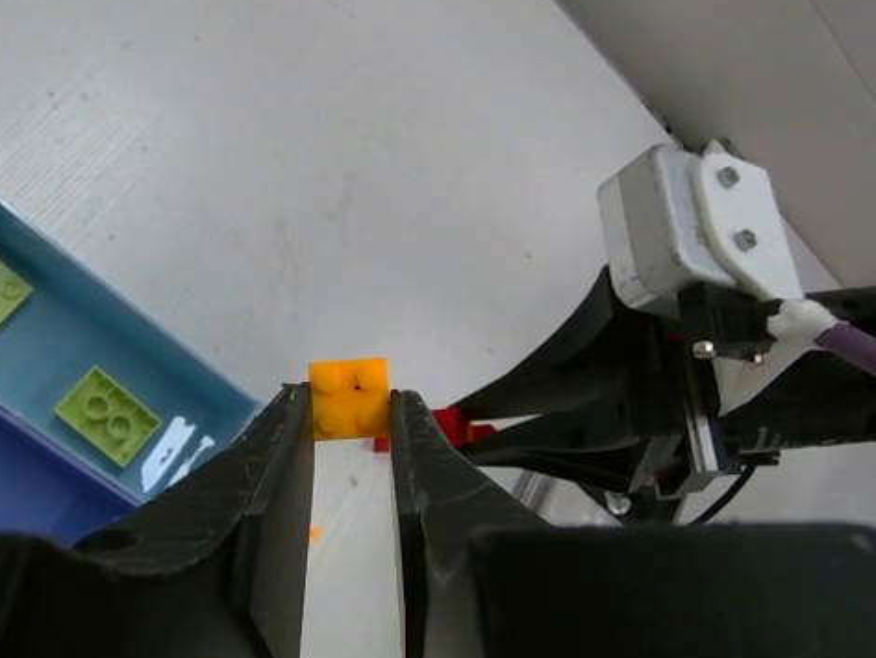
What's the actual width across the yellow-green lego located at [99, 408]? Approx. 32 mm.
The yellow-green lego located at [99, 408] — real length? Approx. 47 mm.
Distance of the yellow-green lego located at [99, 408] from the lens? Approx. 385 mm.
